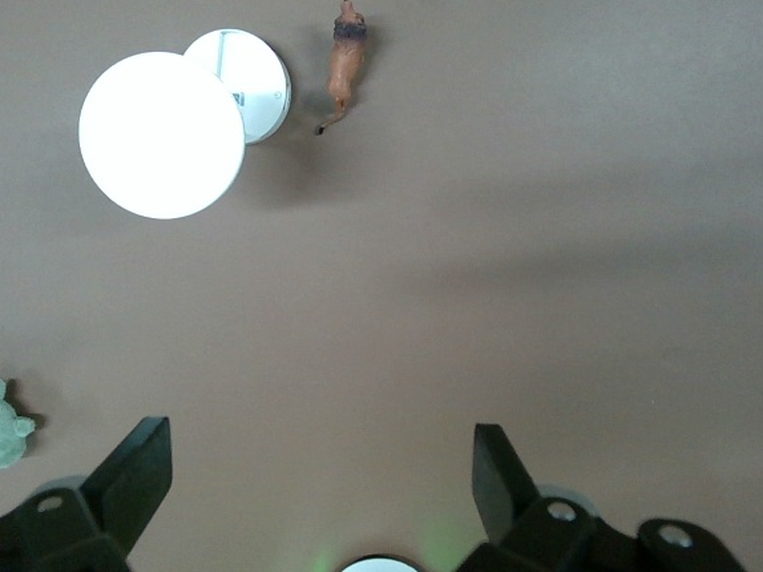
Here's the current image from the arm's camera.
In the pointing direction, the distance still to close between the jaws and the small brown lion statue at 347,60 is 0.366 metres.
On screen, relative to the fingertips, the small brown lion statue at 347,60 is higher.
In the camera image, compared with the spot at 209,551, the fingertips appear higher.
